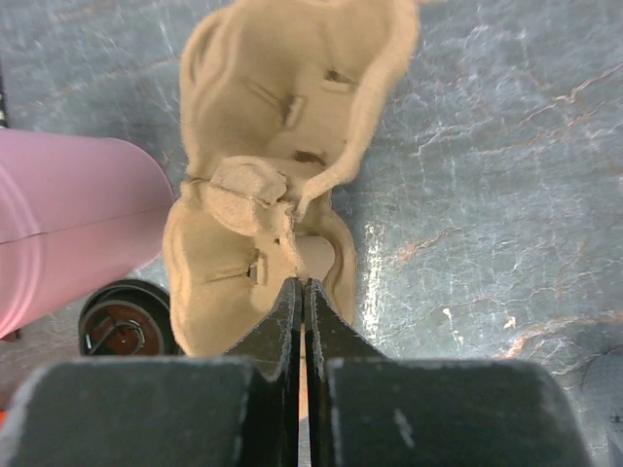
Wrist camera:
| estimated depth of point column 612, row 275 | 27.3 cm |
| point column 570, row 42 distance from lens | 24.9 cm |
| point column 385, row 253 z-depth | 28.4 cm |
| point column 71, row 123 depth value | 28.7 cm |
| point column 469, row 147 distance to camera | 26.6 cm |
| point column 23, row 49 depth | 28.0 cm |
